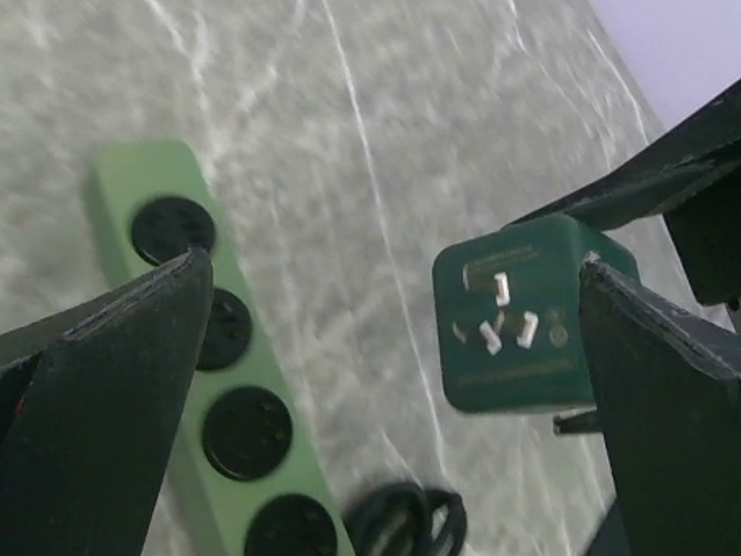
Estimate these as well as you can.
If a laser pointer's dot moved from the dark green cube-shaped plug adapter to the green power strip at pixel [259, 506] on a screen displaying this picture, would it travel left or right?
[A] right
[B] left

B

Which vertical edge of the frame is the closest one to the green power strip, left or right?
[A] right
[B] left

B

Taking x to grow rightward, would the offset dx = x_centre - x_object for the dark green cube-shaped plug adapter be negative or positive?
[A] negative
[B] positive

A

Using screen coordinates where y increases downward, is the dy needed to move a cursor from the dark green cube-shaped plug adapter to the green power strip negative or positive?
[A] negative
[B] positive

B

